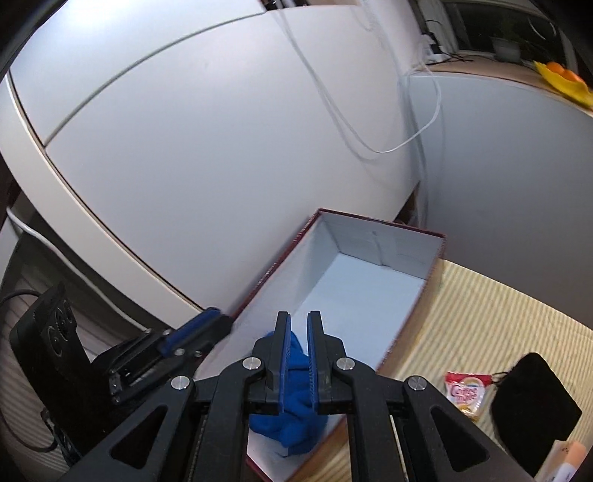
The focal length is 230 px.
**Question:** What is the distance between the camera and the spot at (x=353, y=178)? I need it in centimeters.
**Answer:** 39.7 centimeters.

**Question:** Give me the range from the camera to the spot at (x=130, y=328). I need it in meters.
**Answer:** 0.325 meters.

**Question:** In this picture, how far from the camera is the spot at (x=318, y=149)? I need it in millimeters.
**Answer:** 325 millimeters.

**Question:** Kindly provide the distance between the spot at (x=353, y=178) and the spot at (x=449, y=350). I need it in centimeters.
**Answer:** 31.6 centimeters.

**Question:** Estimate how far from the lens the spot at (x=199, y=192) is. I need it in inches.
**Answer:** 9.2 inches.

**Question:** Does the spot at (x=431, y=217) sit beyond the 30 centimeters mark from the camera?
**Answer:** Yes.

